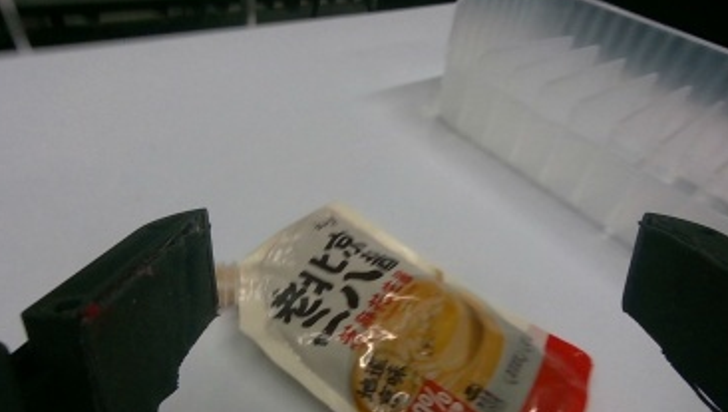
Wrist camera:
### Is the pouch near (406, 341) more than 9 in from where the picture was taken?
No.

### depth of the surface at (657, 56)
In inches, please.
Around 12.7 in.

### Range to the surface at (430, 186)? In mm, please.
Around 281 mm.

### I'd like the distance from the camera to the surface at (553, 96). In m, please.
Around 0.266 m.

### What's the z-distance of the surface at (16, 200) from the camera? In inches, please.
Around 8.9 in.

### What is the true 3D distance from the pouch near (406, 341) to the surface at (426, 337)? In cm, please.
Around 0.8 cm.

